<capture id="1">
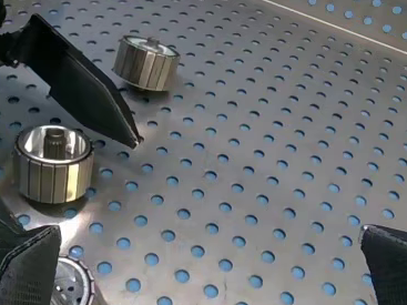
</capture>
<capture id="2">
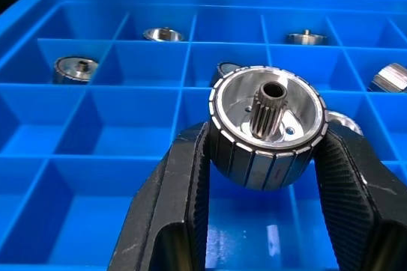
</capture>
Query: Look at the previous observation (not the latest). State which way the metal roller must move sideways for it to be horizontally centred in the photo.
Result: Right.
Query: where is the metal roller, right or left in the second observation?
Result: Right.
